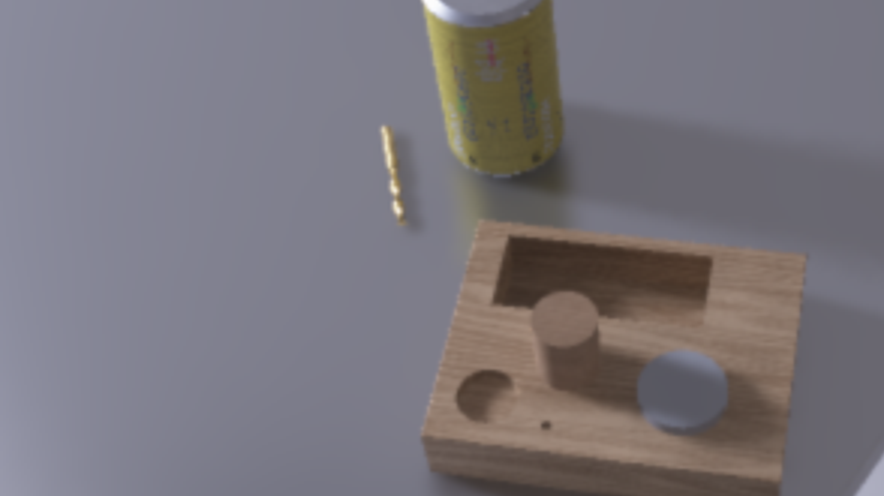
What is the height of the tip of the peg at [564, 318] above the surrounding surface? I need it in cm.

roughly 3.8 cm

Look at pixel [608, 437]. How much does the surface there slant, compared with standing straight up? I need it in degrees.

roughly 90°

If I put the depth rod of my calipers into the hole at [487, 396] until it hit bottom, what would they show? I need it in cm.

roughly 0.7 cm

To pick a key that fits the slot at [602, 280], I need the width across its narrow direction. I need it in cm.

roughly 4.5 cm

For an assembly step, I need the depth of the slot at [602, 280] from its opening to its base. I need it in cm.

roughly 2.8 cm

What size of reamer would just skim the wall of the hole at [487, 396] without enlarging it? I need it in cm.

roughly 3.0 cm

